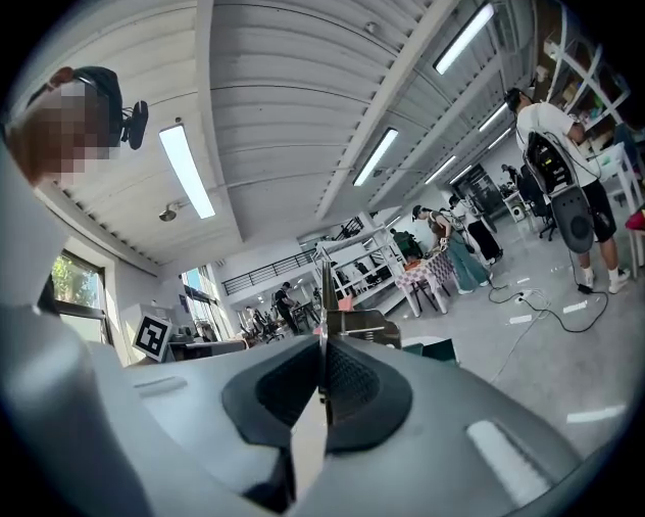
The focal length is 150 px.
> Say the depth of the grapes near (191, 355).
not found
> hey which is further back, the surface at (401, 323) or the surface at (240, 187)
the surface at (401, 323)
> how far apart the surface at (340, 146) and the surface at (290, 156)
about 82 cm
